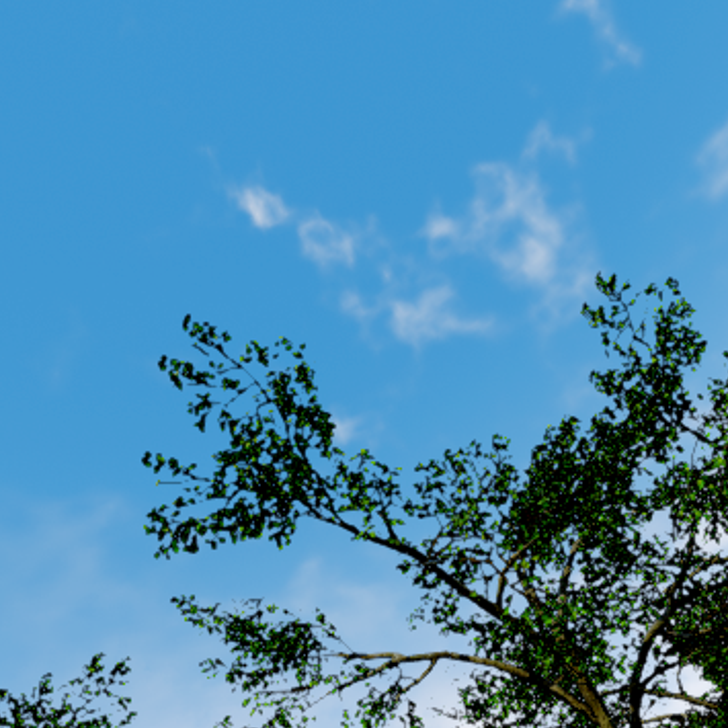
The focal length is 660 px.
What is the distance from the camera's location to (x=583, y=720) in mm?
16665

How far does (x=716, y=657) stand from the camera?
14.5 m

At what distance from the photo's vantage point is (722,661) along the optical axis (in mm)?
14101

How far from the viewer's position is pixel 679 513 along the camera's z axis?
1050cm

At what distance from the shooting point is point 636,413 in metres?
14.5

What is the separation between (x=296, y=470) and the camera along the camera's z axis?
12017 mm

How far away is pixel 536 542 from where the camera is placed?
48.5ft
